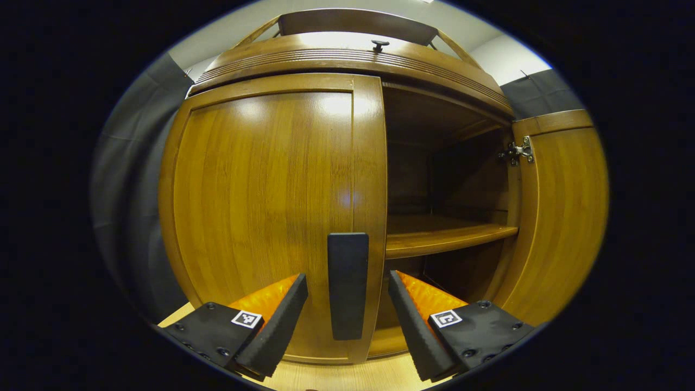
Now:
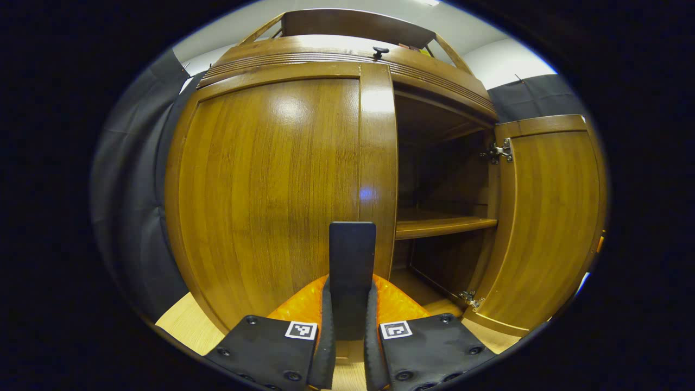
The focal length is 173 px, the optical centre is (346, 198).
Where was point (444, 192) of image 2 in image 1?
[460, 197]
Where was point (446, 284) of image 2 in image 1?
[460, 295]
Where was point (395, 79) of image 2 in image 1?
[400, 73]
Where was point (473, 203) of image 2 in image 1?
[492, 209]
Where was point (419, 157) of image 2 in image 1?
[433, 160]
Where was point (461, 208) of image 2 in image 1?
[479, 214]
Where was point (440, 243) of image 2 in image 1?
[456, 252]
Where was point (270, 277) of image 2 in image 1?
hidden
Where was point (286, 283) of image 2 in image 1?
hidden
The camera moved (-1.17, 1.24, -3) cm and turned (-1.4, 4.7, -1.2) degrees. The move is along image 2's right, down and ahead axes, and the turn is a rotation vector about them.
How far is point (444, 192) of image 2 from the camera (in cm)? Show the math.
In image 1: (460, 197)
Lens distortion: too large to triangulate
Depth by eye ≈ 42.3 cm
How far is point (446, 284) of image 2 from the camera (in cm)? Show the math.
In image 1: (460, 295)
Lens distortion: too large to triangulate
Depth by eye ≈ 38.7 cm
